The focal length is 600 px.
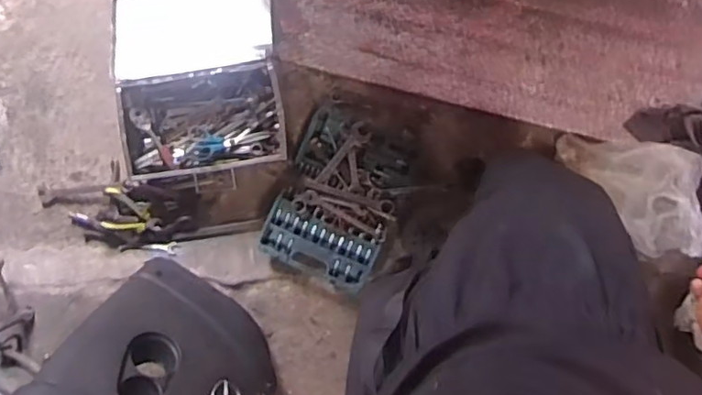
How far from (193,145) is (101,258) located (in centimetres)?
39.7

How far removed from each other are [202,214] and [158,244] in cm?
13.4

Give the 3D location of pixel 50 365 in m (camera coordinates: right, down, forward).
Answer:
(-0.539, 0.299, 1.092)

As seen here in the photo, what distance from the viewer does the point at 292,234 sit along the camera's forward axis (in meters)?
1.465

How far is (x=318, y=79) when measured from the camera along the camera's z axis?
1479 mm

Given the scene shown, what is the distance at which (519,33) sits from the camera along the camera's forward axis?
1.434m

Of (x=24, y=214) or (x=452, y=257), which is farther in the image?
(x=24, y=214)

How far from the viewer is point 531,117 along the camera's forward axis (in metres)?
1.416

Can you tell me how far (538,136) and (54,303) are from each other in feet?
4.182

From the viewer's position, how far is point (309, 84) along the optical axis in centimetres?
148.4

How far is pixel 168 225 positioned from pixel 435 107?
734 millimetres

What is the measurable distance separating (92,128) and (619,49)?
1.318m

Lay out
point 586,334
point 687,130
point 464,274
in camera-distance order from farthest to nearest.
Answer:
point 687,130, point 464,274, point 586,334

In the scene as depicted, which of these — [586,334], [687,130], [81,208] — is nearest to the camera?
[586,334]

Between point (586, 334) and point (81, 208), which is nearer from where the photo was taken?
point (586, 334)

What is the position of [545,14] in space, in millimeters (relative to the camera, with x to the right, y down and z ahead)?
(468, -441, 1413)

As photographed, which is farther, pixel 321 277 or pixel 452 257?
pixel 321 277

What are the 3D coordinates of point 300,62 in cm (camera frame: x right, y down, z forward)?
(-12.7, -33.9, 147.8)

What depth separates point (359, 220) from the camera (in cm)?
145.3

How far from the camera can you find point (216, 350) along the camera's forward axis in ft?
4.354

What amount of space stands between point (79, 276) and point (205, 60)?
64.4 centimetres

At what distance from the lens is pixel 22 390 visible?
41.17 inches

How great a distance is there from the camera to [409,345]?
0.622 meters
